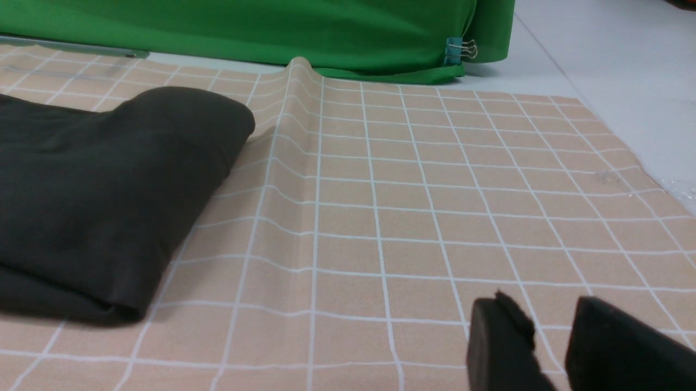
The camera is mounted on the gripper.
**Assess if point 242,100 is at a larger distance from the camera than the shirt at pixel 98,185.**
Yes.

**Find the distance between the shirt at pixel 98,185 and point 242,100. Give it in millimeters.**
Looks like 255 millimeters.

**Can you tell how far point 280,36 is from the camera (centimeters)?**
Point 280,36 sits about 60.8 centimeters away.

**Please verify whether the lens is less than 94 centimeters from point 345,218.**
Yes.

